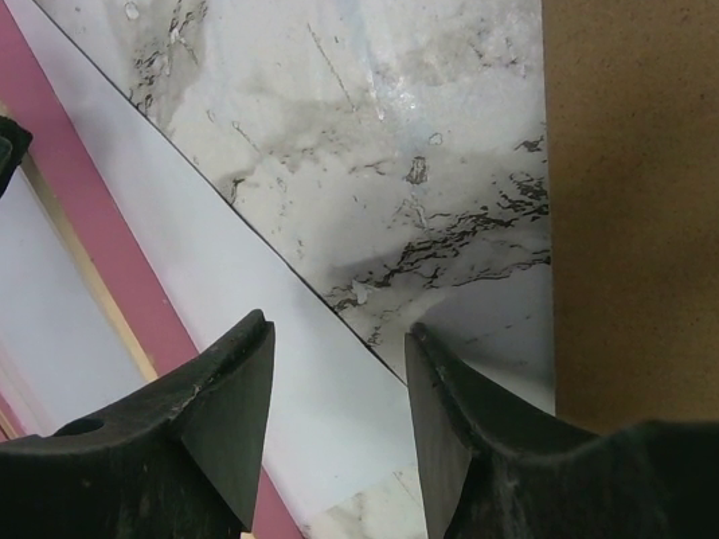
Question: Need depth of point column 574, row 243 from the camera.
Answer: approximately 0.111 metres

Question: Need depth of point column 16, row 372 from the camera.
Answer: approximately 0.379 metres

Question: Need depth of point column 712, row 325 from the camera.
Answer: approximately 0.103 metres

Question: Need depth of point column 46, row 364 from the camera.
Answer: approximately 0.336 metres

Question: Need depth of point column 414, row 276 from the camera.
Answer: approximately 0.143 metres

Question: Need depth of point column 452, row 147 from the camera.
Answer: approximately 0.121 metres

